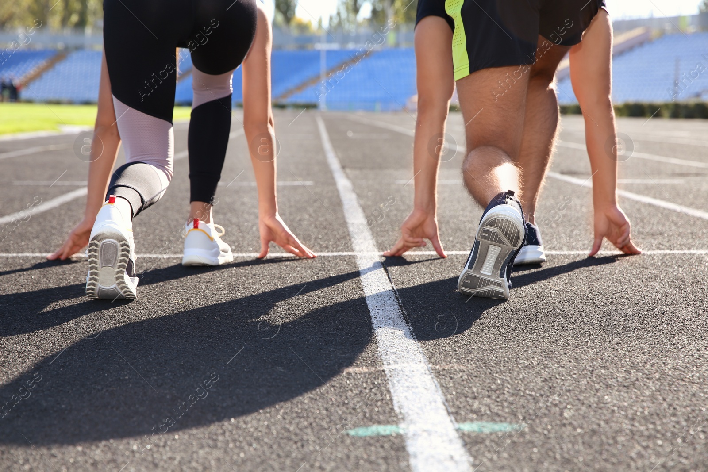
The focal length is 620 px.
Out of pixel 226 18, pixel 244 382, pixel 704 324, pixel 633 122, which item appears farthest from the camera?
pixel 633 122

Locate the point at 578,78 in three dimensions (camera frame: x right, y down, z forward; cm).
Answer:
(99, -70, 274)

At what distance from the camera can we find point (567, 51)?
2.70 m

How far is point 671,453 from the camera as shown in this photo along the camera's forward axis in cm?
118

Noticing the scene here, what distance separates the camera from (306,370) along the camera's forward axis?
5.20 ft

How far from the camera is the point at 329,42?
59656 millimetres

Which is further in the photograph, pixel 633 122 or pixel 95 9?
pixel 95 9

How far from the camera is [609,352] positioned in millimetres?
1699

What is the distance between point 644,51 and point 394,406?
51615 mm

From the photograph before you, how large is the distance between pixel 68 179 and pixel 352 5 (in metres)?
74.4

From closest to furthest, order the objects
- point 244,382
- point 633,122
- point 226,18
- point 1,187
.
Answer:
point 244,382 < point 226,18 < point 1,187 < point 633,122

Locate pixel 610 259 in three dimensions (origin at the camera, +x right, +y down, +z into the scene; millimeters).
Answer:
(1148, 107, 2773)

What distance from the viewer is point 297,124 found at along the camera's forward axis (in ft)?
68.2

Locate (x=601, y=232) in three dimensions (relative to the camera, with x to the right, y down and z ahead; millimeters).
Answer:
(1102, -16, 2762)

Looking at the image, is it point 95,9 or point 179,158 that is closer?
point 179,158

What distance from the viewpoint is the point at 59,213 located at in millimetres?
4031

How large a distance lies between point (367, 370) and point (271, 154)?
134 centimetres

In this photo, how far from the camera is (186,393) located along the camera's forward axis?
146cm

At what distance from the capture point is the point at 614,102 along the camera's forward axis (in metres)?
36.0

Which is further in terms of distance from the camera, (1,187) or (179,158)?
(179,158)

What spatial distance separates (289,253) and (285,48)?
6034cm

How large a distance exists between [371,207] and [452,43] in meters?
1.96

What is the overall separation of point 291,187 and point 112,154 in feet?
9.53
